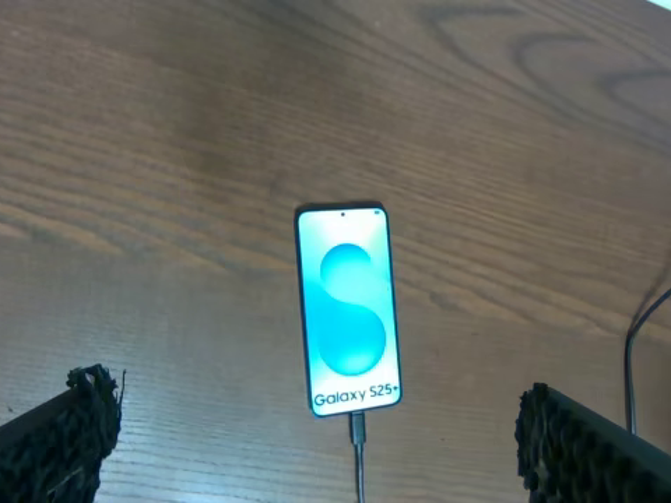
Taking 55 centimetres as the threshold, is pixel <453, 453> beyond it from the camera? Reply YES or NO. NO
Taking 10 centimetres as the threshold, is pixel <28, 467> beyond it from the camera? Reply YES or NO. NO
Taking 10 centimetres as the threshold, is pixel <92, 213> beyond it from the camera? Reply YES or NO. YES
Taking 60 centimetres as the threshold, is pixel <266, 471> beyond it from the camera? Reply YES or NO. NO
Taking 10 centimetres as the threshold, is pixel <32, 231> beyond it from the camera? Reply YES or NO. YES
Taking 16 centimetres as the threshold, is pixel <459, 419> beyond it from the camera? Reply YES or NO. YES
